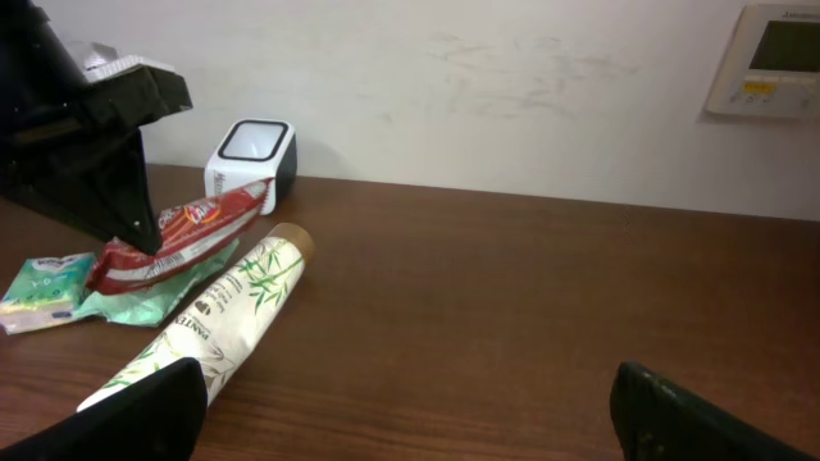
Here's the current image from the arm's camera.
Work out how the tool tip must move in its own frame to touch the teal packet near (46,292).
Left: 288 millimetres, then down: 111 millimetres, then forward: 204 millimetres.

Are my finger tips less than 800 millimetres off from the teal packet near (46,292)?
Yep.

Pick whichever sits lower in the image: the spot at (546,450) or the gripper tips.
The spot at (546,450).

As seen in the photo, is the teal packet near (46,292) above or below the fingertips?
Above.

